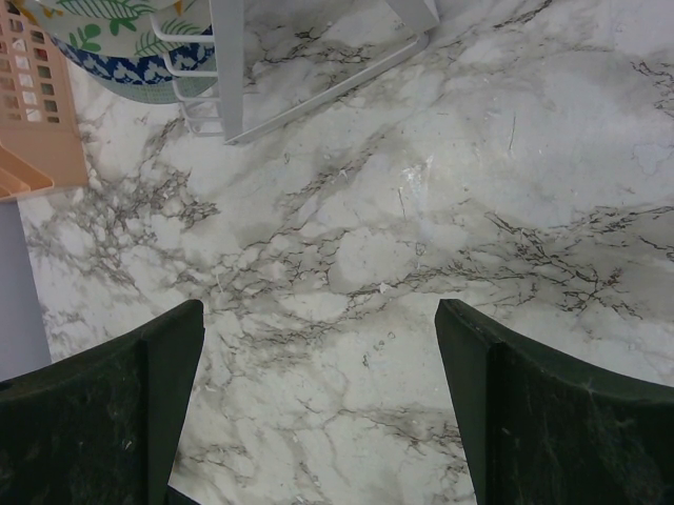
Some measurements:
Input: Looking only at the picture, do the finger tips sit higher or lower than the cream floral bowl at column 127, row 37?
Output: lower
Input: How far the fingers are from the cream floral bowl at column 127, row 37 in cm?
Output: 17.4 centimeters
